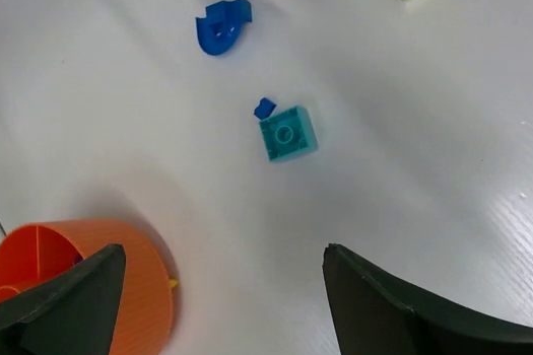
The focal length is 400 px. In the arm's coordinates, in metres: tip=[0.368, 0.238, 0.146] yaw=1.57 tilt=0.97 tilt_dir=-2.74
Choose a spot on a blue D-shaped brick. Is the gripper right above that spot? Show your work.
Blue D-shaped brick: pixel (219, 27)
Where the gripper would land: (334, 224)
Offset right in the image ~ -0.086 m
Offset up in the image ~ 0.157 m
Image right, in the arm's axes = (cos(yaw), sin(yaw)) = (cos(1.57), sin(1.57)) = (0.001, 1.000)
Image up, in the arm's axes = (-sin(yaw), cos(yaw)) = (-1.000, 0.001)
Move = offset right * image right + offset up * image up = -0.086 * (0.001, 1.000) + 0.157 * (-1.000, 0.001) = (-0.157, -0.086) m
New position = tip + move = (0.368, 0.238) + (-0.157, -0.086) = (0.211, 0.152) m
Length of the move = sqrt((-0.157)**2 + (-0.086)**2) = 0.179 m
Lined up (within 0.02 m)? 0.179 >= 0.02, so no
